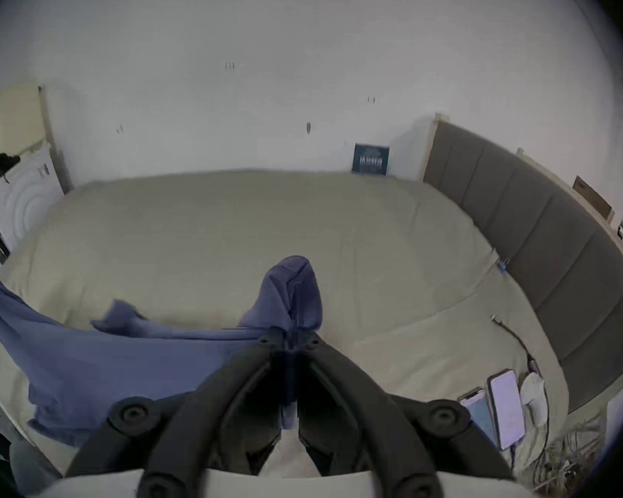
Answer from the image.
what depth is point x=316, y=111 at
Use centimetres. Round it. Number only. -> 80
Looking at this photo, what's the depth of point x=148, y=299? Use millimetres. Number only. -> 344
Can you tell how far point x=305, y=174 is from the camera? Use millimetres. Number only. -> 901
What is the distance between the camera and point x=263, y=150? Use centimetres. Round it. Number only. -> 90
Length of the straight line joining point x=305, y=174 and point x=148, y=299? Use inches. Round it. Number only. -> 30
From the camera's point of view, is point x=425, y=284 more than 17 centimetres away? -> Yes
